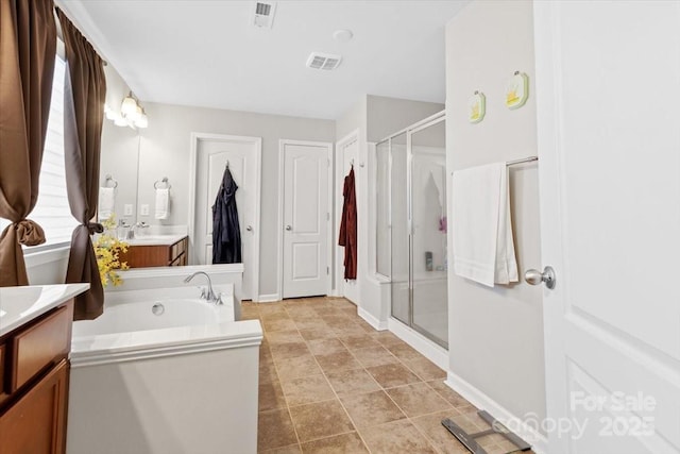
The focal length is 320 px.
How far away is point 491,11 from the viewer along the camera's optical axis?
5.80 feet

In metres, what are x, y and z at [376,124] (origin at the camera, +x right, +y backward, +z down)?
(0.40, -3.48, -1.12)

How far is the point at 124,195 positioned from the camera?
131 inches

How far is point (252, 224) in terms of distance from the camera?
4094mm

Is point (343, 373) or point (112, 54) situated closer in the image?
point (343, 373)

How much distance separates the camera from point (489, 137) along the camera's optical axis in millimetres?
1762

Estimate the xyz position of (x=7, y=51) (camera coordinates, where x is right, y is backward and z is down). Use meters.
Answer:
(-1.37, -1.31, -0.72)

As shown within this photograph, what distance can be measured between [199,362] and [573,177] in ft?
4.25

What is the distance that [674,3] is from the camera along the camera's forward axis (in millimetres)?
521

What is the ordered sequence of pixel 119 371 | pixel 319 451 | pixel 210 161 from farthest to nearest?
pixel 210 161 > pixel 319 451 > pixel 119 371

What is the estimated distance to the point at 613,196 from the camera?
645mm

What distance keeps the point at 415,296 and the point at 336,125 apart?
2.63 meters

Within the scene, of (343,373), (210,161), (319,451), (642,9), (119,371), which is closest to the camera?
(642,9)

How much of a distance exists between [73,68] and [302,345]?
246 cm

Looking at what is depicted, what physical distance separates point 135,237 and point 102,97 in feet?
4.64

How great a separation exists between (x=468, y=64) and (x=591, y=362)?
180 cm

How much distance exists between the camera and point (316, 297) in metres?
4.30

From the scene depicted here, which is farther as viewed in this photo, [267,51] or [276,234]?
[276,234]

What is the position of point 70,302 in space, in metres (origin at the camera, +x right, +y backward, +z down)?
(-0.88, -1.04, 0.25)

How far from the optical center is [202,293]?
2365 mm

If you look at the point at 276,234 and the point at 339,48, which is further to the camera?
the point at 276,234

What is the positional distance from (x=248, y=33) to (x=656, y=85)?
2461 mm

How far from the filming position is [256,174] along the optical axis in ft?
13.4
